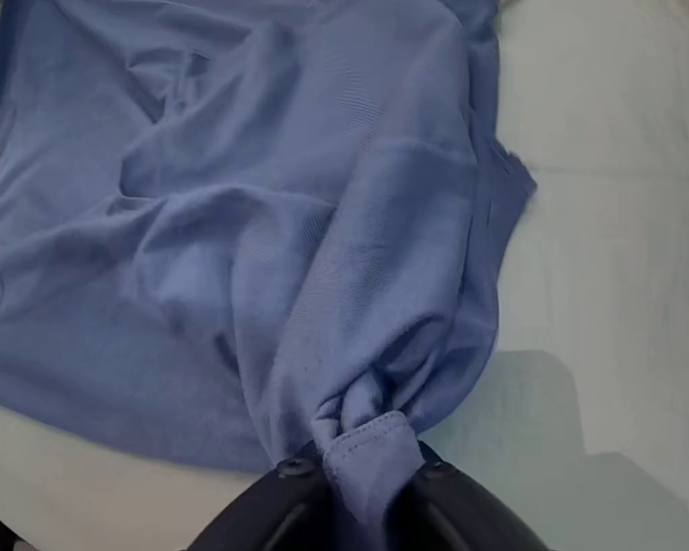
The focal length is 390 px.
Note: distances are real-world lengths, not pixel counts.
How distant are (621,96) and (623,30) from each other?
0.340 feet

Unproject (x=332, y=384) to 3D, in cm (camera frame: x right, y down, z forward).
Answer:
(-0.4, 3.2, 11.2)

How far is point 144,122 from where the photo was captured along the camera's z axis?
23.7 cm

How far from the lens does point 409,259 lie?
0.132 metres

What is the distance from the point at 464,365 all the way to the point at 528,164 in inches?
4.17

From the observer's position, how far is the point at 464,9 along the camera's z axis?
0.723 feet

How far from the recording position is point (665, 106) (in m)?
0.169

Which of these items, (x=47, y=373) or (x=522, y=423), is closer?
(x=522, y=423)

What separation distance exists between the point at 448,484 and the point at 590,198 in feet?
0.480

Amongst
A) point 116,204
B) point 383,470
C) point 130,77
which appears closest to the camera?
point 383,470

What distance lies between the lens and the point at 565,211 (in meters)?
0.155

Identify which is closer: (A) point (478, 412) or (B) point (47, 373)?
(A) point (478, 412)

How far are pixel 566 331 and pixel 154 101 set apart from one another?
294 mm

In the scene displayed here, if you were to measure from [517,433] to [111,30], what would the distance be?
16.57 inches

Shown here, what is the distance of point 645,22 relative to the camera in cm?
21.3

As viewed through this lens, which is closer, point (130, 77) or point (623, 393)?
point (623, 393)

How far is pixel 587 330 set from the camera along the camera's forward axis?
0.132m

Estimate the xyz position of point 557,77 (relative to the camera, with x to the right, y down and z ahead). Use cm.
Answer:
(12.9, -12.3, 19.4)

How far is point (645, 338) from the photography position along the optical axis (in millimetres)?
123

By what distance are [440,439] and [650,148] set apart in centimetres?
18.7

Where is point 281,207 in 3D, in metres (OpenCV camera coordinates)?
(-0.028, -0.030, 0.168)

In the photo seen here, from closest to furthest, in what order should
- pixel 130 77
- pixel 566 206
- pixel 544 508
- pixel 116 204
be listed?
pixel 544 508 → pixel 566 206 → pixel 116 204 → pixel 130 77

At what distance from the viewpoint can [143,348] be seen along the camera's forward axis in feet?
0.563
